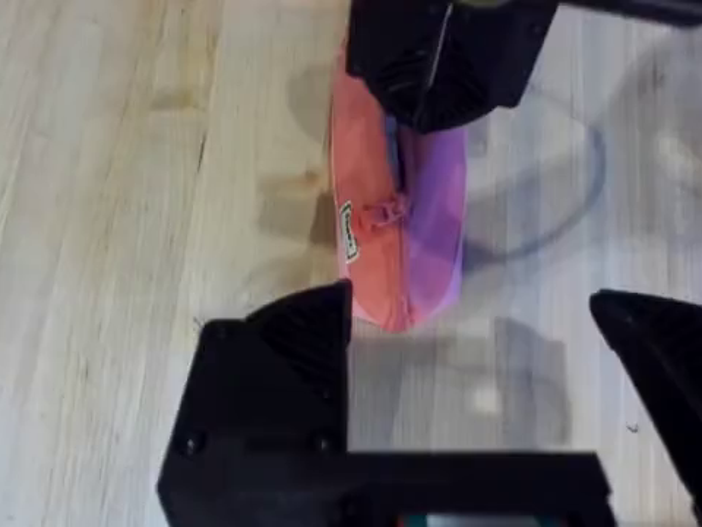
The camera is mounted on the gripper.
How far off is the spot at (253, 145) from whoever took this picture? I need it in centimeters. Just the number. 40.1
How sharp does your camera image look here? It's rather soft and blurry, with little fine detail showing.
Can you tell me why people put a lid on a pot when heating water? A lid keeps the heat in, so the water boils sooner.
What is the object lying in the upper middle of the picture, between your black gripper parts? It's a soft fabric pouch with a zipper along its top.
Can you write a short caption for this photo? A two-toned zippered pouch lies on a pale wooden surface among black gripper parts.
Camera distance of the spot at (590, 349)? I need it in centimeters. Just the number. 35.8
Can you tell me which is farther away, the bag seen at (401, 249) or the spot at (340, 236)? spot at (340, 236)
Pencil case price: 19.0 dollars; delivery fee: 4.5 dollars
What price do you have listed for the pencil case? 19.0 dollars
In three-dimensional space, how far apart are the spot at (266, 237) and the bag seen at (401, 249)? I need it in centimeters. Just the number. 13.2
